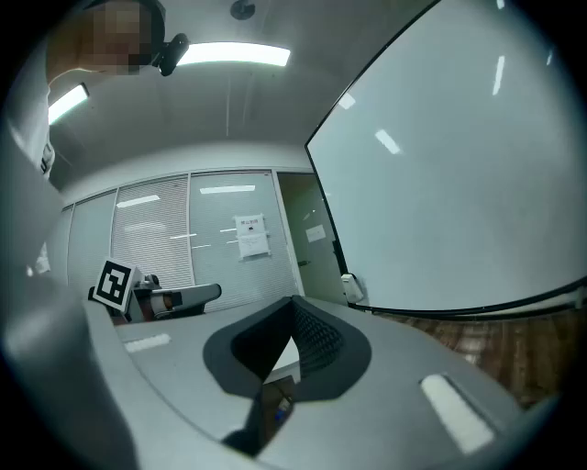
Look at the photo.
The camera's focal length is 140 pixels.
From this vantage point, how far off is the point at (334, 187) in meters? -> 0.59 meters
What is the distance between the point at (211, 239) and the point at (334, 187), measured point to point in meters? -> 1.31 meters
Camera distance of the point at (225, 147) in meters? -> 1.66 meters
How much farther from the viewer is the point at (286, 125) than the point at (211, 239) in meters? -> 0.71 meters
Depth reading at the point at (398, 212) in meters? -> 0.37 meters
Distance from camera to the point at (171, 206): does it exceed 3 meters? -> nope
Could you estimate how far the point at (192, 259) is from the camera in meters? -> 1.22 meters
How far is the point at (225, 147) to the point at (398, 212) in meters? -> 2.16 meters
